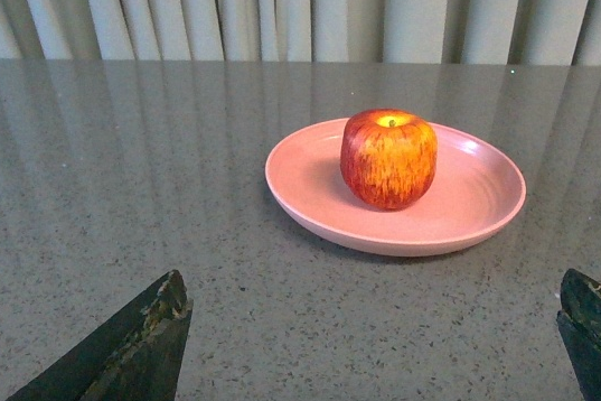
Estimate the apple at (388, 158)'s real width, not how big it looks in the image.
Something like 67 mm.
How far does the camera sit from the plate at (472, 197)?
It's roughly 348 mm from the lens.
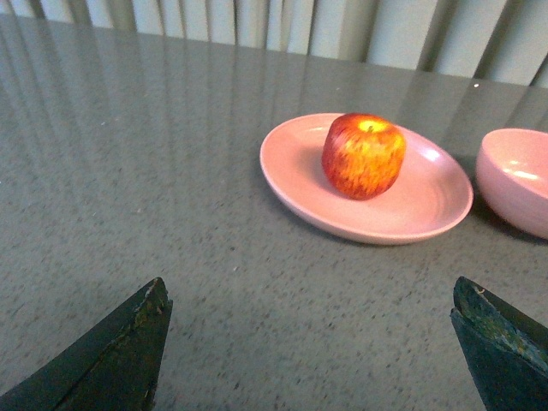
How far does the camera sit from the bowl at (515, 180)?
It's roughly 264 mm from the lens.
